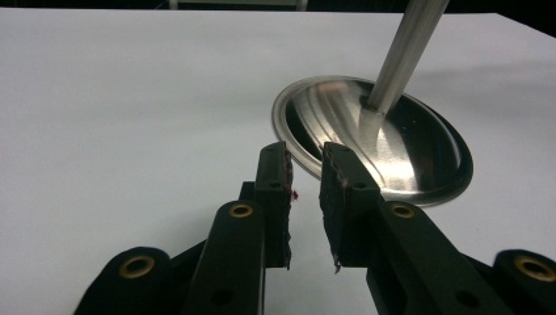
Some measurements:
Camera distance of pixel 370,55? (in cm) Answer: 32.0 centimetres
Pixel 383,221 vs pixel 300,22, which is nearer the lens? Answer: Pixel 383,221
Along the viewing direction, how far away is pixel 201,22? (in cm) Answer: 31.8 centimetres
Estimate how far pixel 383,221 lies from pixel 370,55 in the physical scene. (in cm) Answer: 29.4 centimetres
